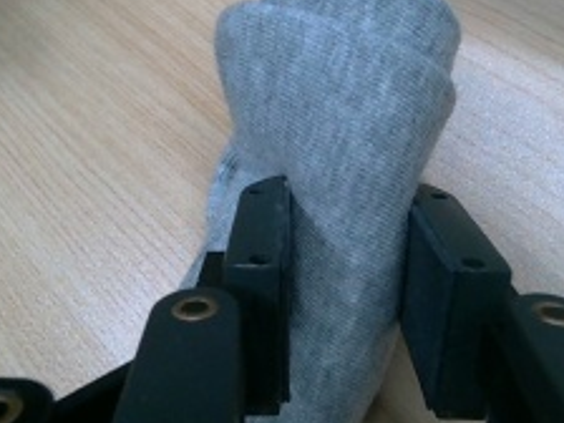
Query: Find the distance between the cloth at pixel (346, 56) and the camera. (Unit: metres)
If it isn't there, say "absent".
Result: 0.079 m
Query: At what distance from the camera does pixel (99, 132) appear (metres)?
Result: 0.162 m
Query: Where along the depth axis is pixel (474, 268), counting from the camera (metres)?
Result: 0.069 m
